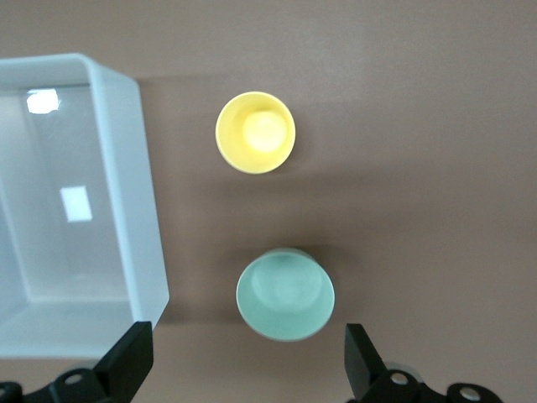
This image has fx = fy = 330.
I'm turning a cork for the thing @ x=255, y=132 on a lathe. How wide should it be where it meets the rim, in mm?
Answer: Roughly 71 millimeters
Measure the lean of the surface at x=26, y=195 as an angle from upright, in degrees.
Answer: Roughly 90 degrees
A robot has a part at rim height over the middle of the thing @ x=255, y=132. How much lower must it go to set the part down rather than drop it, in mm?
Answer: Roughly 78 millimeters
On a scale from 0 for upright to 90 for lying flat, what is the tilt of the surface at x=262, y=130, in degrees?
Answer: Roughly 89 degrees
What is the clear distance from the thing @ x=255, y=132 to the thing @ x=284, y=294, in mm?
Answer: Roughly 106 millimeters
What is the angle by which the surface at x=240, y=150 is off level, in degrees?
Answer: Roughly 81 degrees
